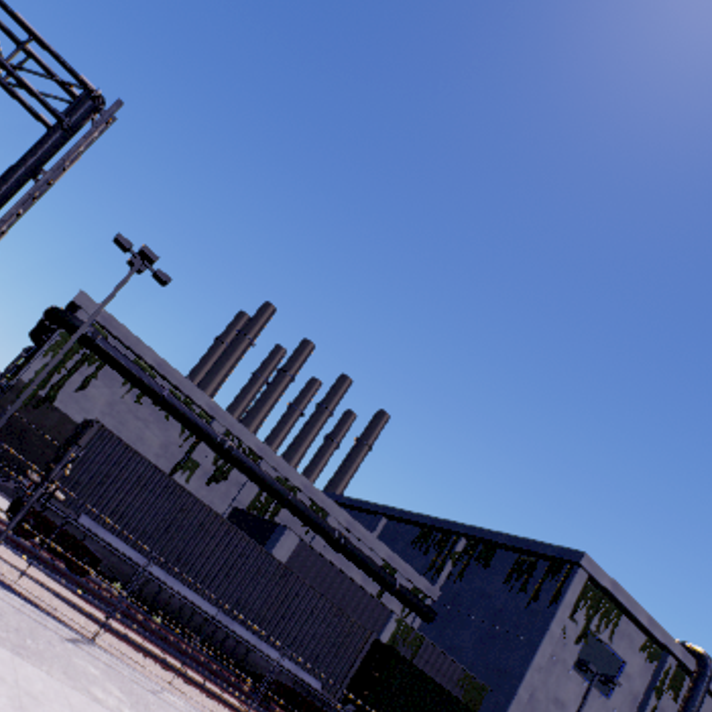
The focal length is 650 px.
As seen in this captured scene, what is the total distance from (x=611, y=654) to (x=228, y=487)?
83.2ft

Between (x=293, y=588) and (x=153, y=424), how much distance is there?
18610 mm

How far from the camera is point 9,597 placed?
38.7ft

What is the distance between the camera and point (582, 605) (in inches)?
1558

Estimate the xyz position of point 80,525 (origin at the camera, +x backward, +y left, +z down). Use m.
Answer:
(-17.79, 8.03, 4.96)

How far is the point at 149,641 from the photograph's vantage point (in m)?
16.6

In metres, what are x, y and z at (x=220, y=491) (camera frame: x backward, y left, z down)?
(-38.28, 8.36, 8.29)

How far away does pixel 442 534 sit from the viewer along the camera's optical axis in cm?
4978

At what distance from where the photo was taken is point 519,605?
4047cm

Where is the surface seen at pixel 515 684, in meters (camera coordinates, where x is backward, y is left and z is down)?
(-36.20, -8.52, 18.18)

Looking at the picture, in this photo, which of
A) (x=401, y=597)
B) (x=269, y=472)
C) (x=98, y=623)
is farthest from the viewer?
(x=401, y=597)

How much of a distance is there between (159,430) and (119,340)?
18.7 feet

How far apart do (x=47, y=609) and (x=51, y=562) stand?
5.64 metres

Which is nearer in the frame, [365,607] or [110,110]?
[110,110]

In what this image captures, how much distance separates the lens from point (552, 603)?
1510 inches

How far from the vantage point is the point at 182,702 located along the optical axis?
1369 centimetres

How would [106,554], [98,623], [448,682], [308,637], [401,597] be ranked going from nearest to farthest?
[98,623], [106,554], [308,637], [448,682], [401,597]

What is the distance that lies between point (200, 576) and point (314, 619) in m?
4.44

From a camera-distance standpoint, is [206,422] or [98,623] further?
[206,422]

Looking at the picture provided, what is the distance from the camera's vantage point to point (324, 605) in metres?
21.9

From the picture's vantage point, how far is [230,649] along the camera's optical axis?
1996cm

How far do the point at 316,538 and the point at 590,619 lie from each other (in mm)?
16927

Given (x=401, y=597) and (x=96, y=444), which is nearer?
(x=96, y=444)
